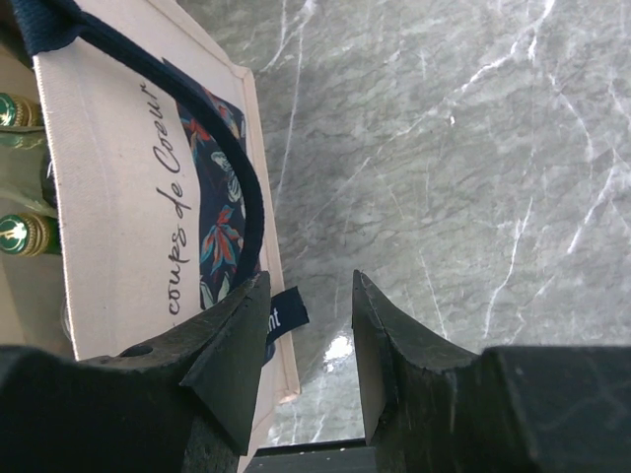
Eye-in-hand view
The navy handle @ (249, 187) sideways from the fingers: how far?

0.046 m left

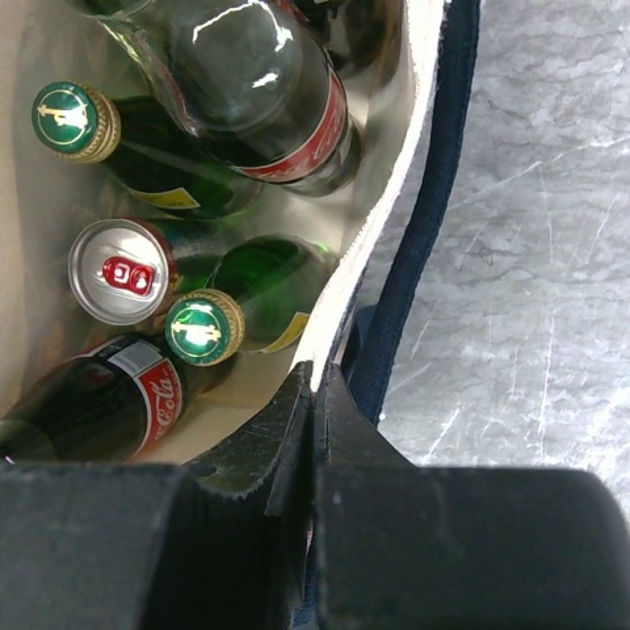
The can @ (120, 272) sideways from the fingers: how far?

0.098 m left

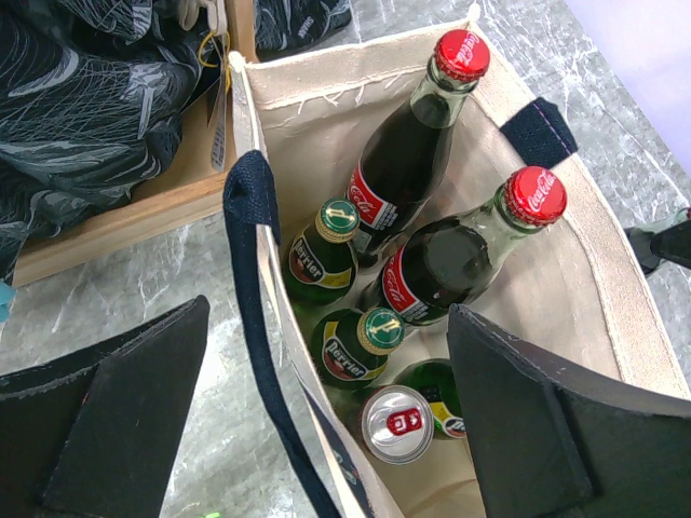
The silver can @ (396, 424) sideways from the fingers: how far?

0.042 m right

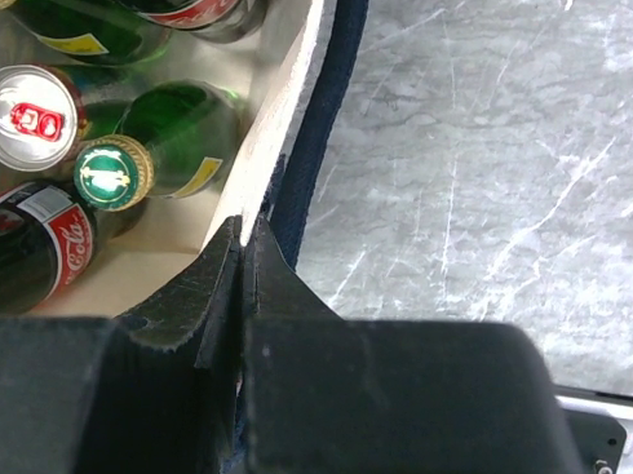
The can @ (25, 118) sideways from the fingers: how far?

0.110 m left

